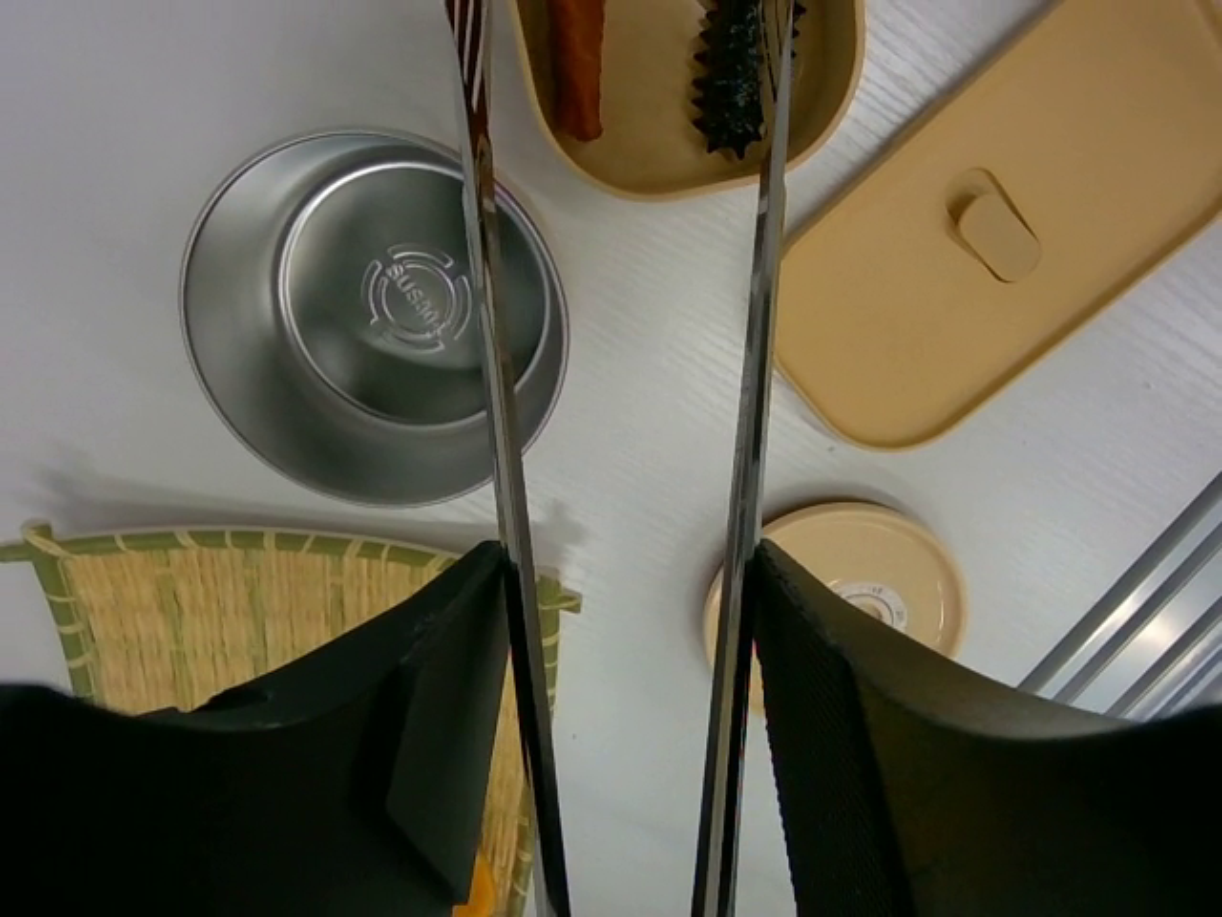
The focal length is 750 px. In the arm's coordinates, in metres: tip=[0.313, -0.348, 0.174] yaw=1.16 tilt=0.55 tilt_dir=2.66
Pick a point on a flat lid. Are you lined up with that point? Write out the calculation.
Flat lid: pixel (993, 249)
Going straight down, the gripper lands at: (614, 383)
Offset right in the picture ≈ 0.143 m
Offset up in the picture ≈ 0.050 m
Picture right, in the arm's axes = (cos(yaw), sin(yaw)) = (cos(1.16), sin(1.16)) = (0.399, 0.917)
Picture up, in the arm's axes = (-sin(yaw), cos(yaw)) = (-0.917, 0.399)
Move = offset right × picture right + offset up × picture up = 0.143 × (0.399, 0.917) + 0.050 × (-0.917, 0.399) = (0.011, 0.151) m
New position = tip + move = (0.313, -0.348) + (0.011, 0.151) = (0.324, -0.197) m
Length of the move = √(0.011² + 0.151²) = 0.151 m
Lined up (within 0.02 m)? 0.151 ≥ 0.02, so no
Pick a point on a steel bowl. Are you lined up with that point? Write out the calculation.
Steel bowl: pixel (373, 316)
Going straight down, the gripper lands at: (614, 383)
Offset right in the picture ≈ -0.089 m
Offset up in the picture ≈ 0.030 m
Picture right, in the arm's axes = (cos(yaw), sin(yaw)) = (cos(1.16), sin(1.16)) = (0.399, 0.917)
Picture up, in the arm's axes = (-sin(yaw), cos(yaw)) = (-0.917, 0.399)
Move = offset right × picture right + offset up × picture up = -0.089 × (0.399, 0.917) + 0.030 × (-0.917, 0.399) = (-0.063, -0.070) m
New position = tip + move = (0.313, -0.348) + (-0.063, -0.070) = (0.250, -0.418) m
Length of the move = √((-0.063)² + (-0.070)²) = 0.094 m
Lined up (within 0.02 m)? 0.094 ≥ 0.02, so no
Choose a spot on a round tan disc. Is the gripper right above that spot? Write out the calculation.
Round tan disc: pixel (860, 583)
Going straight down, the gripper lands at: (614, 383)
Offset right in the picture ≈ 0.106 m
Offset up in the picture ≈ -0.090 m
Picture right, in the arm's axes = (cos(yaw), sin(yaw)) = (cos(1.16), sin(1.16)) = (0.399, 0.917)
Picture up, in the arm's axes = (-sin(yaw), cos(yaw)) = (-0.917, 0.399)
Move = offset right × picture right + offset up × picture up = 0.106 × (0.399, 0.917) + (-0.090) × (-0.917, 0.399) = (0.125, 0.061) m
New position = tip + move = (0.313, -0.348) + (0.125, 0.061) = (0.438, -0.287) m
Length of the move = √(0.125² + 0.061²) = 0.139 m
Lined up (within 0.02 m)? 0.139 ≥ 0.02, so no
